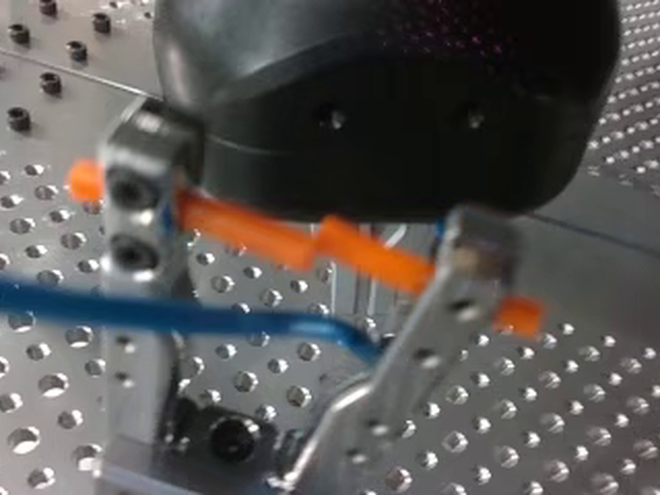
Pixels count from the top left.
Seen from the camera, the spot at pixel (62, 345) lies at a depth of 0.209 m.
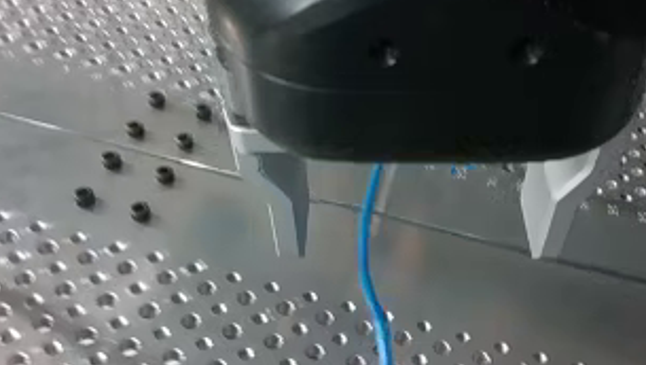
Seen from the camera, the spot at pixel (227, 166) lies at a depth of 0.384 m.
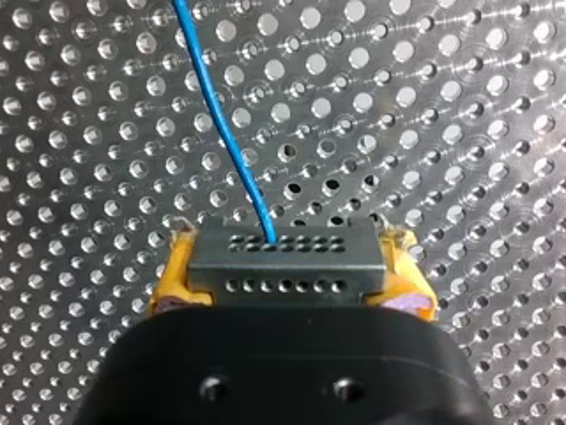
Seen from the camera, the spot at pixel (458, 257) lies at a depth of 0.275 m.
